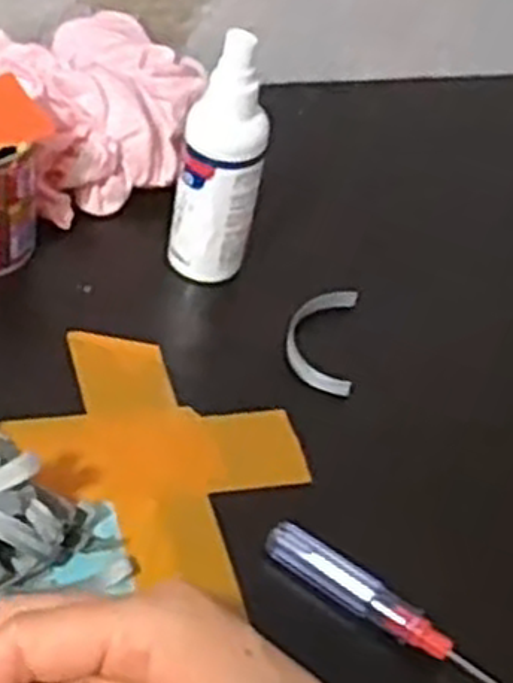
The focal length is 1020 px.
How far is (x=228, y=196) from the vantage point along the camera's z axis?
0.49 metres

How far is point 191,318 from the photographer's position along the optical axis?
54.9 cm

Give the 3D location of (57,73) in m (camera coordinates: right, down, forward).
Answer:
(-0.107, -0.143, 0.547)

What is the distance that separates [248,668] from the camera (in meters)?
0.26

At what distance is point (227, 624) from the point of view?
269 millimetres

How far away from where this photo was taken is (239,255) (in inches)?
20.89

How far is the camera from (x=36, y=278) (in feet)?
1.82

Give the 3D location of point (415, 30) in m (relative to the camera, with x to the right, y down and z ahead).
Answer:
(0.099, -0.198, 0.680)

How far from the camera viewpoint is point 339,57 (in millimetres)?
677

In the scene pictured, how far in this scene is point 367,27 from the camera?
668 mm

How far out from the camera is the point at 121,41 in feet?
1.94
